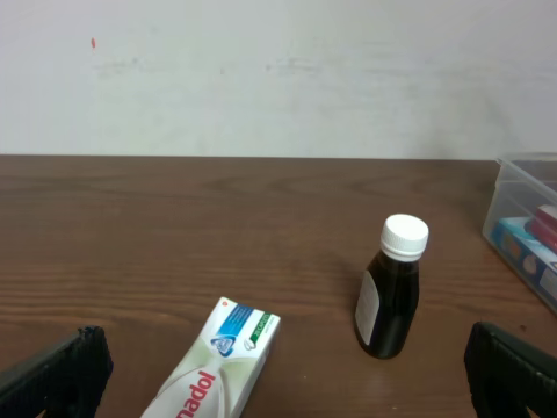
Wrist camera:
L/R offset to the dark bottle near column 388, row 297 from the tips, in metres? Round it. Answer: right: 0.08 metres
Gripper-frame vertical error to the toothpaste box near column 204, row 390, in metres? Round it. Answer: down: 0.13 metres
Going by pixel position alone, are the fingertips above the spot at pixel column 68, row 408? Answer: yep
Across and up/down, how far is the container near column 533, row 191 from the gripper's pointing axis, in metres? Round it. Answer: right: 0.24 metres, down: 0.07 metres
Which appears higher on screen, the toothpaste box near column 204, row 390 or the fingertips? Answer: the fingertips
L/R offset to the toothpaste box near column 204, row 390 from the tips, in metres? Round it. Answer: left: 0.05 metres
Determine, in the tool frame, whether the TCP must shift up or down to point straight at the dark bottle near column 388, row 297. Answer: down
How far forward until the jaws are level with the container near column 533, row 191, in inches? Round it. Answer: 10 inches
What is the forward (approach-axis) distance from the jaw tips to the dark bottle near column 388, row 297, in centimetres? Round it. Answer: 14 centimetres
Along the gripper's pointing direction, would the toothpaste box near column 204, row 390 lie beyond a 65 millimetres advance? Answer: yep
